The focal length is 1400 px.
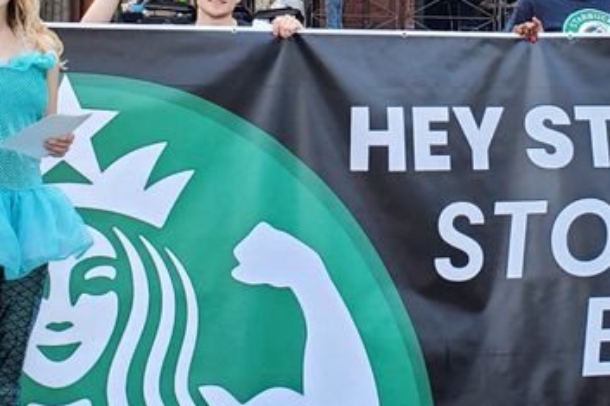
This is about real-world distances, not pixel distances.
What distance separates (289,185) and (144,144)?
0.51 m

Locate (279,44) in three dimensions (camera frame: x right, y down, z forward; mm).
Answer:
(-90, -549, 4816)

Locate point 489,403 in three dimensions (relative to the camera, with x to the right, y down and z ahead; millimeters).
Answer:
(650, 702, 4950)

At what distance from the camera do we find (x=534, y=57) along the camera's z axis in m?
4.98

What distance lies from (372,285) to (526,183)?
66cm

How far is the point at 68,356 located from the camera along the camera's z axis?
4.69 m

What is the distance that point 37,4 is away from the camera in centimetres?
435

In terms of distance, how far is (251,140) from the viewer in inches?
189

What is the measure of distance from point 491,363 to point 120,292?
132 cm

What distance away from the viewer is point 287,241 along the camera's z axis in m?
4.81

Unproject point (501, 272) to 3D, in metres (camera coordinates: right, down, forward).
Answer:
(0.70, 0.24, 4.95)

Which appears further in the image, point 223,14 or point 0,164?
point 223,14

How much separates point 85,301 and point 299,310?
723 mm

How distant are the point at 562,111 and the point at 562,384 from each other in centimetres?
97

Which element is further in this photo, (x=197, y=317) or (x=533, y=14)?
(x=533, y=14)

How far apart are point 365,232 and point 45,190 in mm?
1184

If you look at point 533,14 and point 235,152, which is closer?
point 235,152

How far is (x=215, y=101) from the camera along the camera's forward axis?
4.77 meters

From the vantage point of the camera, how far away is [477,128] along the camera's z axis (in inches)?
195

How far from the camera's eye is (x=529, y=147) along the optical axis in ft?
16.3

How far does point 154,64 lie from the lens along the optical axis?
473 cm
